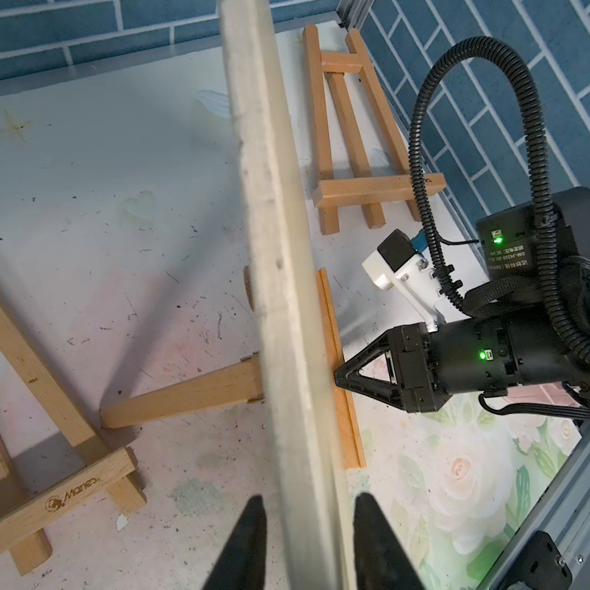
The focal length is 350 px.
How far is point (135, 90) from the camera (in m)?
0.400
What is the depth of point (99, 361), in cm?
33.1
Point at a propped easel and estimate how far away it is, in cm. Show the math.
Pixel: (364, 189)
Edges: (335, 52), (370, 227)
Size in the image = √((370 − 335)² + (227 − 52)²) = 178 px
Real size ≈ 22.9 cm
Distance from the camera = focal length × real size / size in the image = 350 × 22.9 / 178 = 45.0 cm
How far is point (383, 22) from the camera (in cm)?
55.3
